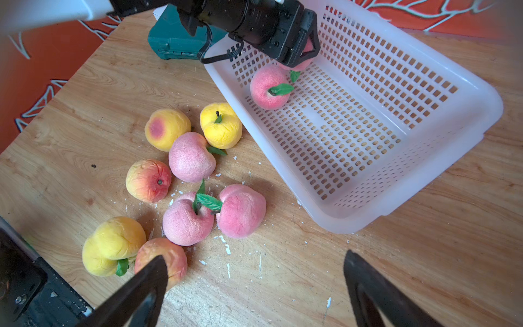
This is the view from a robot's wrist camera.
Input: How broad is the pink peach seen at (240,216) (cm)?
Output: Close to 6.3 centimeters.
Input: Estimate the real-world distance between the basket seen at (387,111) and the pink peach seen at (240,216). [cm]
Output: Looks like 30.8 centimeters.
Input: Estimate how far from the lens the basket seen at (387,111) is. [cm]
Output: It's about 32.7 centimeters away.
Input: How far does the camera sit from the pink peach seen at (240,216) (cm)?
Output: 24.5 centimeters from the camera.
